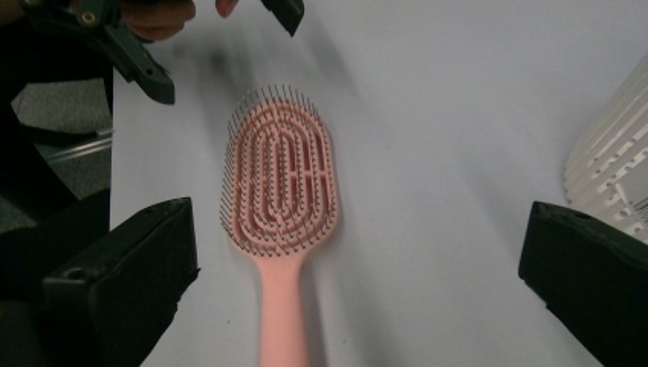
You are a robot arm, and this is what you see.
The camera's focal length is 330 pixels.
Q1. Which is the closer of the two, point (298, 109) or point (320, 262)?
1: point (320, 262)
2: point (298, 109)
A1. 1

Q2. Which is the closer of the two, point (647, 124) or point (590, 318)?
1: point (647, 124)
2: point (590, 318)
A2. 2

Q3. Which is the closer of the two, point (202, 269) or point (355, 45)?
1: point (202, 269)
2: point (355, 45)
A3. 1

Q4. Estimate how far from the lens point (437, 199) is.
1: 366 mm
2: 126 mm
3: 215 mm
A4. 3

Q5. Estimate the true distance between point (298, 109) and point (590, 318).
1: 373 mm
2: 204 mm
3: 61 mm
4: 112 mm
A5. 2

